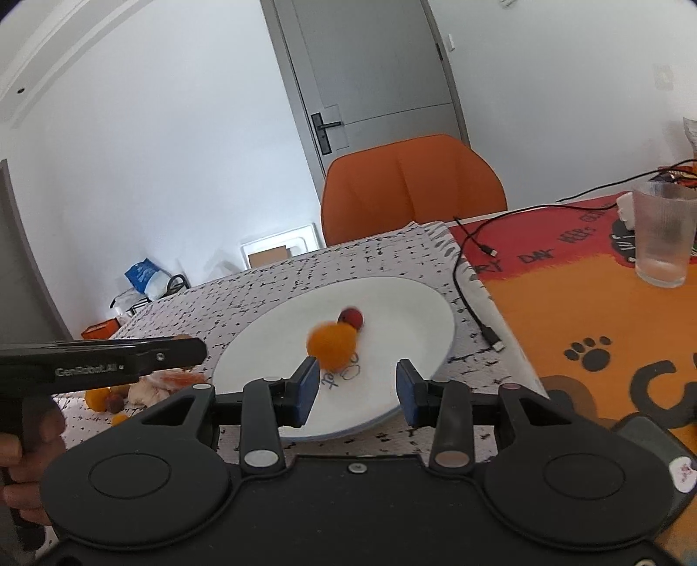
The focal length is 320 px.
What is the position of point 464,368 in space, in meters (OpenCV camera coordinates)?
(0.081, 0.062, 0.235)

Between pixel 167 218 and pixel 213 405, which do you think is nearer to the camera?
pixel 213 405

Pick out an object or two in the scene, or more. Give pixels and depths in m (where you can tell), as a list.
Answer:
- red fruit [351, 317]
- orange fruit [332, 344]: 0.255 m
- plate [413, 304]: 0.288 m

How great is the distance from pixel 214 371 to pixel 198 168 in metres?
1.783

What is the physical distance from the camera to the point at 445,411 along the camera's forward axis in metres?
0.077

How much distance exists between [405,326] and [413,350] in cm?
3.1

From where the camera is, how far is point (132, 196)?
5.519 ft

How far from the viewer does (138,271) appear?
171.8 centimetres

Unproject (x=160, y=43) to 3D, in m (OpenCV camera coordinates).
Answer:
(-1.203, -1.486, 1.271)

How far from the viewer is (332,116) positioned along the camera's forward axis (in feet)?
5.060

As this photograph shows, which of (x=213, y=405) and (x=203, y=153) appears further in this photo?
(x=203, y=153)

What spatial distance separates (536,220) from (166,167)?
1956 millimetres

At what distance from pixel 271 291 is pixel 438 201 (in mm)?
531

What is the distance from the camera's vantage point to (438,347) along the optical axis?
0.223m

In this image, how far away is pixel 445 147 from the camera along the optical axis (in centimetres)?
79.4

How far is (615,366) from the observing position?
18.4cm

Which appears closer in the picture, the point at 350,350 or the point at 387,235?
the point at 350,350

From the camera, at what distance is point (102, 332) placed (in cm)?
191.4
